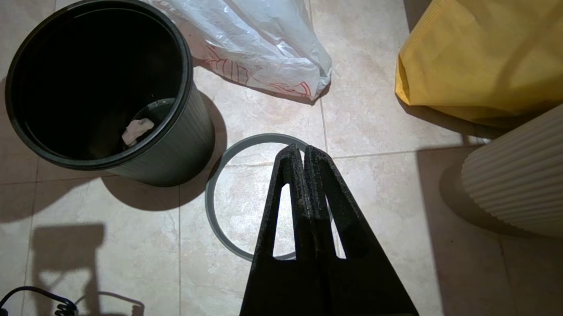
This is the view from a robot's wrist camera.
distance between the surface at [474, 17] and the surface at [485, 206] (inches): 11.4
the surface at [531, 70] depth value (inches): 18.4
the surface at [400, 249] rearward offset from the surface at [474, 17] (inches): 5.7
